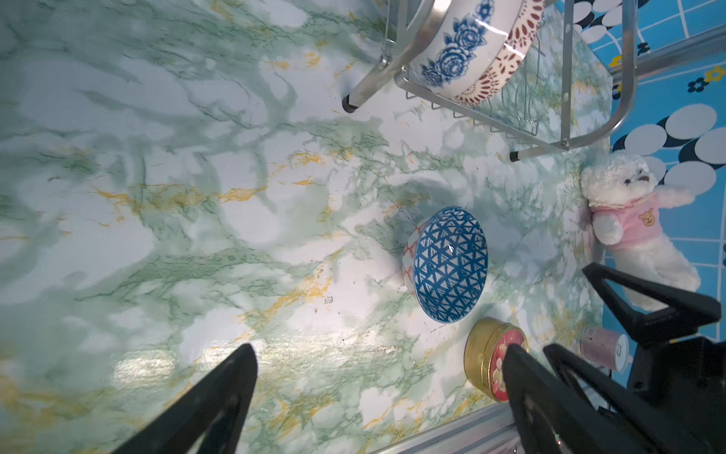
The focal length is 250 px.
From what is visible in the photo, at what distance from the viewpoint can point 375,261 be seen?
292 millimetres

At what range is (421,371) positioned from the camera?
32.6 cm

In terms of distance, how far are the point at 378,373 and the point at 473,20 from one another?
32.6cm

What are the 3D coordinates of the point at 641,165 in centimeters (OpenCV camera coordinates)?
(57.5, -9.7, 54.7)

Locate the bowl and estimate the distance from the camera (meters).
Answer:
[449, 263], 0.333 meters

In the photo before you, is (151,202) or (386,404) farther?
(386,404)

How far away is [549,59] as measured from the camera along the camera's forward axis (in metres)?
0.517

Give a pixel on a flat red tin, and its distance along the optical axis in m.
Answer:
(487,359), 0.340 m

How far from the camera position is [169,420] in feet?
0.200

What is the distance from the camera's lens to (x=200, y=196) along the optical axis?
203mm

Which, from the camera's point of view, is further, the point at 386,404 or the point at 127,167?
the point at 386,404

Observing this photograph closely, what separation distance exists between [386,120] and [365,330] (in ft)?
0.745

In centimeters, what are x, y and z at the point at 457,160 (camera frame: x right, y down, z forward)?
(11.9, -7.1, 36.7)

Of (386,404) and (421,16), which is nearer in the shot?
(421,16)

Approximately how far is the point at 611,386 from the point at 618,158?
1.949 ft

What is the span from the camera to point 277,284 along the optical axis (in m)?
0.235

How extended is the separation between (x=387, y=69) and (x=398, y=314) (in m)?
0.247

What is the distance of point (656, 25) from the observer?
0.599 metres

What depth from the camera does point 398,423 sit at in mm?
307
